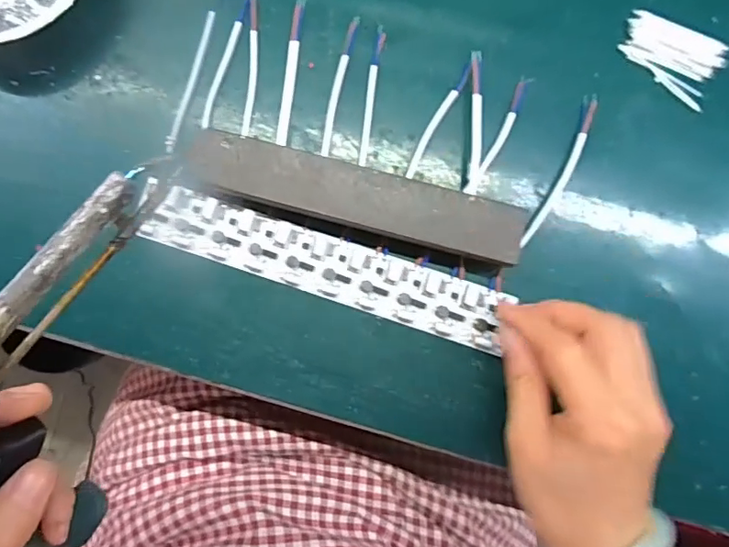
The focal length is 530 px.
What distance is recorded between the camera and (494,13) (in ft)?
1.186

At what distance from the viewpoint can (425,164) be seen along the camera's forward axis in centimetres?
34.7

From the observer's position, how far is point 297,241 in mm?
332

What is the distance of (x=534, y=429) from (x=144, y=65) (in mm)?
316

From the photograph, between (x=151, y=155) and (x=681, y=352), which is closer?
(x=151, y=155)

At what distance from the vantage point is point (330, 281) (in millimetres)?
335

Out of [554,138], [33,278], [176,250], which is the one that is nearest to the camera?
[33,278]

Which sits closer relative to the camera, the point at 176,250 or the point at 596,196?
the point at 176,250

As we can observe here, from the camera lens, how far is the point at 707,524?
373 mm

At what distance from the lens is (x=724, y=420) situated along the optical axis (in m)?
0.380

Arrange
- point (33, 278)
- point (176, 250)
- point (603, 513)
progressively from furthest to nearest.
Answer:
point (176, 250), point (603, 513), point (33, 278)

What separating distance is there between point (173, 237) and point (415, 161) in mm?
161

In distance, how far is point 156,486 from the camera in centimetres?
39.6

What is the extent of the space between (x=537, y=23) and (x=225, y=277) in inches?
10.28

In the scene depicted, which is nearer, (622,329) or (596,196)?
(622,329)

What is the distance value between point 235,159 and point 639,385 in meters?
0.242

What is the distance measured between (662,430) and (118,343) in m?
0.290

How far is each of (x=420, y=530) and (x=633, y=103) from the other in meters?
0.331

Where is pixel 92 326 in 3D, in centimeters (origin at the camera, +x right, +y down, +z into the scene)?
(-16.7, 3.2, 30.1)

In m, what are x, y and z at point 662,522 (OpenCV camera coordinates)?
(0.144, 0.124, 0.308)

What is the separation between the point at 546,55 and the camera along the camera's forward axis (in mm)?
363

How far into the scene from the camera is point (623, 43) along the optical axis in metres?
0.376

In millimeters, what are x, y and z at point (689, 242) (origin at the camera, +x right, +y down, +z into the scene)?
(197, -22, 377)
